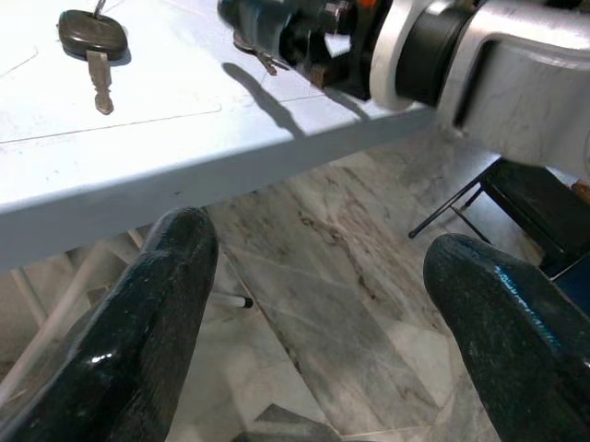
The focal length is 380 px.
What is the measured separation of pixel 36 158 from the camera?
150 millimetres

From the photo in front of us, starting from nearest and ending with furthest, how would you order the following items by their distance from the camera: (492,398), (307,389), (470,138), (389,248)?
(492,398), (470,138), (307,389), (389,248)

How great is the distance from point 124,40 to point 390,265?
1077 millimetres

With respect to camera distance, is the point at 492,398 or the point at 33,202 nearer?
the point at 492,398

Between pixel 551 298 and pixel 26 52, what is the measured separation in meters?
0.24

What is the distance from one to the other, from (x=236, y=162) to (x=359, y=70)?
0.260ft

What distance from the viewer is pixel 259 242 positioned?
102.4cm

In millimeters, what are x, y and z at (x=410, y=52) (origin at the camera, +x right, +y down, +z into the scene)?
(48, -73, 156)

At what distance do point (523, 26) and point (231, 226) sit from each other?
933 mm

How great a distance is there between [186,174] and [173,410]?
5.08 inches

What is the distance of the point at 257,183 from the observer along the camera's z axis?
22.6cm

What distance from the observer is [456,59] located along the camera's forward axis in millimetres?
145

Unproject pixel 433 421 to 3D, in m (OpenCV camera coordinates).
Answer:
(0.337, 0.499, 0.920)

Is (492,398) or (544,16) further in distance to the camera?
(544,16)

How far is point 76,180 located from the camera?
15.0 cm

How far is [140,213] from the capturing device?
175 mm

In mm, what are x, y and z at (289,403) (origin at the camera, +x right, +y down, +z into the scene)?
(-21, 412, 836)

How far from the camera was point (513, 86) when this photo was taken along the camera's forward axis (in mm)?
137

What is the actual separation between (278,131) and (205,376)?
2.437 feet

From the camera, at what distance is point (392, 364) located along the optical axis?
3.172ft

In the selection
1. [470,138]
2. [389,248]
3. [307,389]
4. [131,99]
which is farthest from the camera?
[389,248]

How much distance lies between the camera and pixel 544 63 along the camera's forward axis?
127mm
